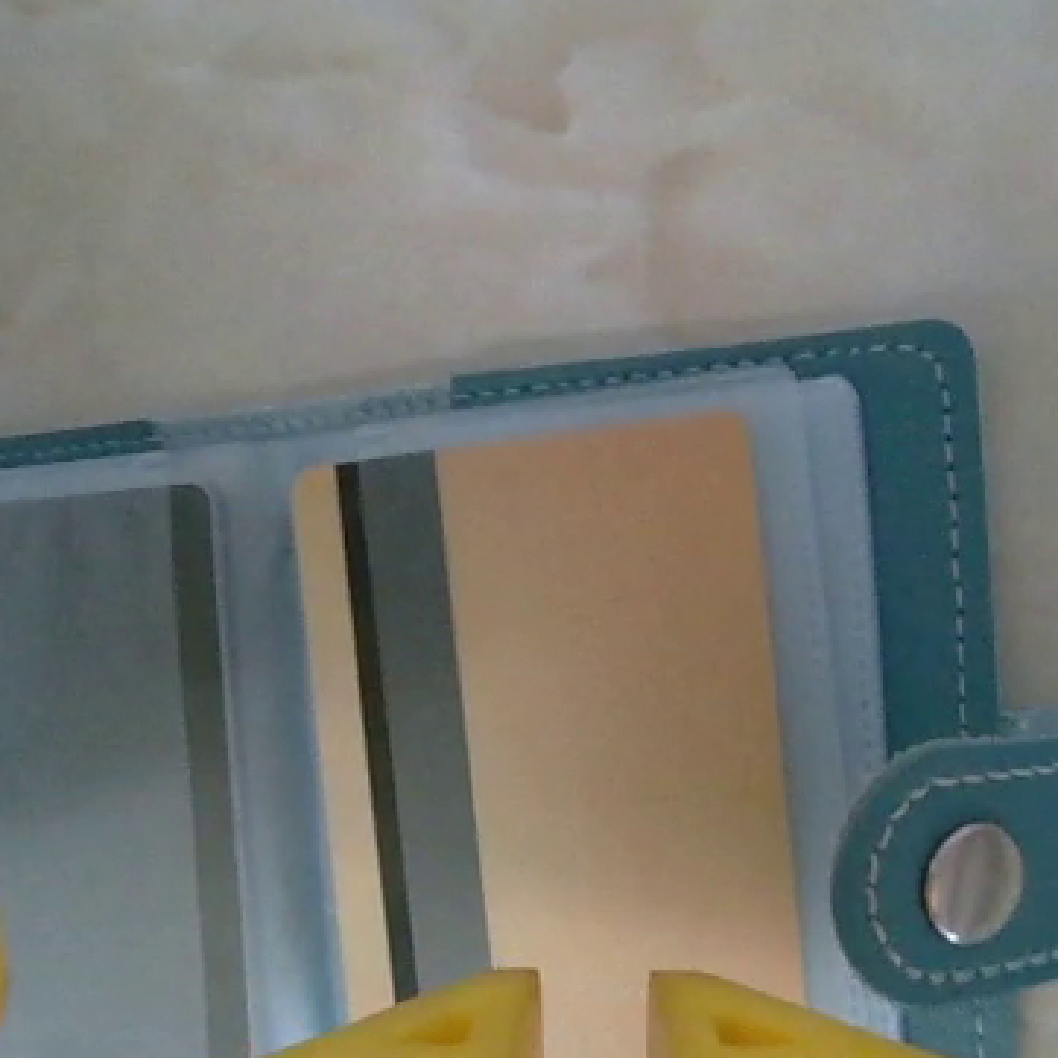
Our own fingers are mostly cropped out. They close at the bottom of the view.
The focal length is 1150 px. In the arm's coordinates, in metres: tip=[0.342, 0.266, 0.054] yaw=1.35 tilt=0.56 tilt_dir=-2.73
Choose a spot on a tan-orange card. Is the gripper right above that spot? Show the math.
Tan-orange card: at (621, 697)
Where the gripper would land: (705, 913)
Offset right in the picture ≈ -0.009 m
Offset up in the picture ≈ 0.024 m
Picture right, in the arm's axes = (cos(yaw), sin(yaw)) = (cos(1.35), sin(1.35)) = (0.219, 0.976)
Picture up, in the arm's axes = (-sin(yaw), cos(yaw)) = (-0.976, 0.219)
Move = offset right × picture right + offset up × picture up = -0.009 × (0.219, 0.976) + 0.024 × (-0.976, 0.219) = (-0.025, -0.004) m
Goal = tip + move = (0.342, 0.266) + (-0.025, -0.004) = (0.317, 0.262) m
Length of the move = √((-0.025)² + (-0.004)²) = 0.025 m
Lined up (within 0.02 m)? 0.025 ≥ 0.02, so no
